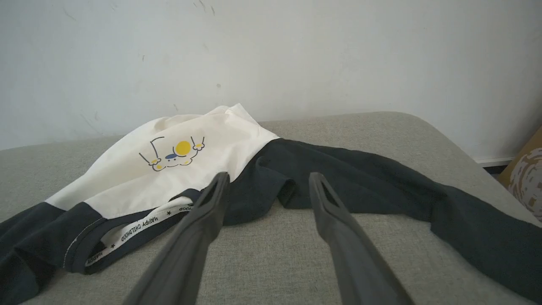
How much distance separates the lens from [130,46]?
44.7cm

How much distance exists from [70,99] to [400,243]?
0.76 metres

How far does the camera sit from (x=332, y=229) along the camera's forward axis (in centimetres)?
7.9

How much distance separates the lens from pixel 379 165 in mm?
277

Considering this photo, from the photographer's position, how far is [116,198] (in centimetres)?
25.5

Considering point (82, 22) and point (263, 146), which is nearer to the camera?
point (263, 146)

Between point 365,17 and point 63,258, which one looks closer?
point 63,258

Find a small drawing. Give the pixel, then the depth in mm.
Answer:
(173, 155), 310 mm

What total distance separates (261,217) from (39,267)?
0.23 meters

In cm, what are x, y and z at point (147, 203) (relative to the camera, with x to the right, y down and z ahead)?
(-15.2, 6.6, 25.6)

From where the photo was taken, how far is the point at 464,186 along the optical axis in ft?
0.89

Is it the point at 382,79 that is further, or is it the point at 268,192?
the point at 382,79

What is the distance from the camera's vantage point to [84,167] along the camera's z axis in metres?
0.34

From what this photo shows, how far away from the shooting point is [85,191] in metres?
0.25

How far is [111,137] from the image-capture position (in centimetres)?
43.1

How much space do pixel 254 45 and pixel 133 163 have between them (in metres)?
0.34

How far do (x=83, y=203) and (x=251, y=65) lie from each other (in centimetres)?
39.8

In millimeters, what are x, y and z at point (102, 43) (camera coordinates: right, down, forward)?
(-364, -235, 440)
